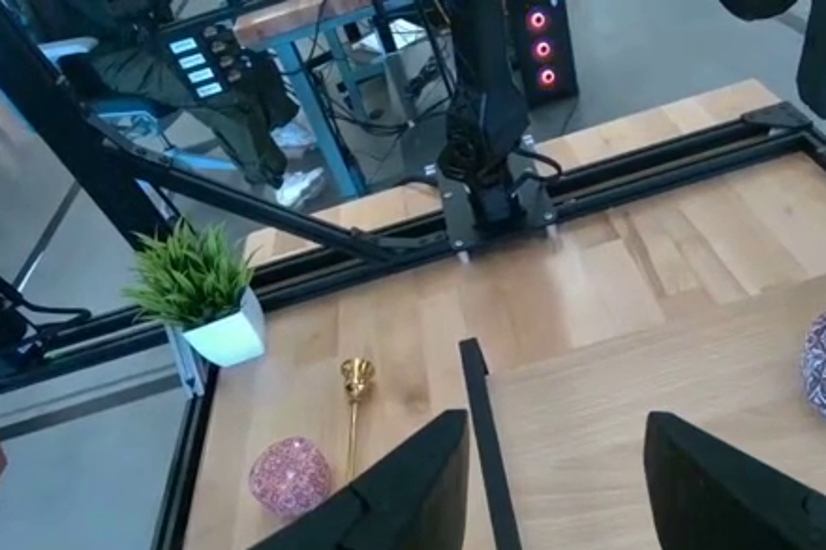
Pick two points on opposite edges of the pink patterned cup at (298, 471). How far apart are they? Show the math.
Real size: about 6.1 cm
Opposite edges: (264, 506), (319, 450)
Apparent size = sqrt((319 - 264)^2 + (506 - 450)^2) = 78 px
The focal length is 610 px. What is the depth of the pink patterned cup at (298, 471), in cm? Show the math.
Depth = focal length * real size / apparent size = 610 * 6.1 / 78 = 47.7 cm
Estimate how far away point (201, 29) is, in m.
1.73
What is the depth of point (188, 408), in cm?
64.2
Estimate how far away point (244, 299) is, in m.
0.65
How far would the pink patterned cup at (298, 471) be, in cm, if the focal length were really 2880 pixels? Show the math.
Depth = focal length * real size / apparent size = 2880 * 6.1 / 78 = 225.2 cm
